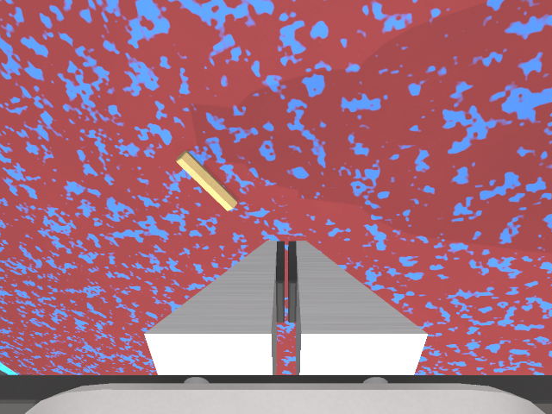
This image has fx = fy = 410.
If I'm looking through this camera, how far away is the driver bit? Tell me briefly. About 189 millimeters.
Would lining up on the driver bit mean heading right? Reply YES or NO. NO
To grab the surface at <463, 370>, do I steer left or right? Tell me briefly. Right.
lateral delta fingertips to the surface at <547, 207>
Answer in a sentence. It's 107 millimeters to the right.
